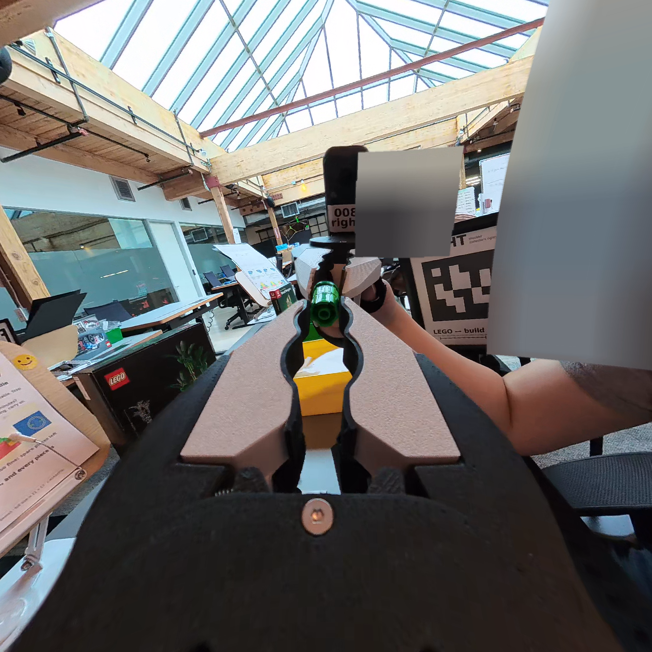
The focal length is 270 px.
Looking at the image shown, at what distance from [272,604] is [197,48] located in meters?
6.83

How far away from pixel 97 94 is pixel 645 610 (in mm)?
5414

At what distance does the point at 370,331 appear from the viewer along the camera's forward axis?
10.6cm

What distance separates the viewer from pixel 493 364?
0.68 m

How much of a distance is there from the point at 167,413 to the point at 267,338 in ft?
0.13

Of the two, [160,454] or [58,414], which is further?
[58,414]

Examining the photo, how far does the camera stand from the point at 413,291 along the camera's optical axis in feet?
2.19

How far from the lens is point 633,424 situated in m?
0.30

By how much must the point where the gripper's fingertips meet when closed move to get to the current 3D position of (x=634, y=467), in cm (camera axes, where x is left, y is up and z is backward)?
(-48.8, -23.8, -27.9)

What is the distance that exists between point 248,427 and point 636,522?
2.295ft

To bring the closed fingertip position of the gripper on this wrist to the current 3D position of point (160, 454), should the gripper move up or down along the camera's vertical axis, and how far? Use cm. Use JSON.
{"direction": "down", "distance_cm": 4.5}

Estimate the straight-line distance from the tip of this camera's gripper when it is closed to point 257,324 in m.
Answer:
1.38

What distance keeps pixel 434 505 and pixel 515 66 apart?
7525 millimetres

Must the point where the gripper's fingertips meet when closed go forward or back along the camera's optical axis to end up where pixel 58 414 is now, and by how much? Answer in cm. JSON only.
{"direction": "forward", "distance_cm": 23.9}

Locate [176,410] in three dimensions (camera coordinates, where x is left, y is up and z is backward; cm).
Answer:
(4.1, -2.3, -7.5)

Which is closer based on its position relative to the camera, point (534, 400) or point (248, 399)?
point (248, 399)

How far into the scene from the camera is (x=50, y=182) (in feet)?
13.21

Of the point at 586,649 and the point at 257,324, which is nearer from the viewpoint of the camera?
the point at 586,649

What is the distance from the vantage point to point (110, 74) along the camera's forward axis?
150.19 inches

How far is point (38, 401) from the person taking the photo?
1.242 ft

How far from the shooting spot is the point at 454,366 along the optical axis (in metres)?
0.35

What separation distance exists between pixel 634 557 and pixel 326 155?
0.60m

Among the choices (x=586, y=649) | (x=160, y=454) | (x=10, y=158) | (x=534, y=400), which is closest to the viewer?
(x=586, y=649)

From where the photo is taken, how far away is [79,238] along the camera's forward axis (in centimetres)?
437.2

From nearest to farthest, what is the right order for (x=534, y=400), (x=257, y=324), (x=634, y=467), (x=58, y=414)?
1. (x=534, y=400)
2. (x=58, y=414)
3. (x=634, y=467)
4. (x=257, y=324)

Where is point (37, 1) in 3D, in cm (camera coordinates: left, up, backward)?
(181.2, 203.8, -171.8)

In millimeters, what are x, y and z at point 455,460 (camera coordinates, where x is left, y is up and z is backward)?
(-30, -31, -63)
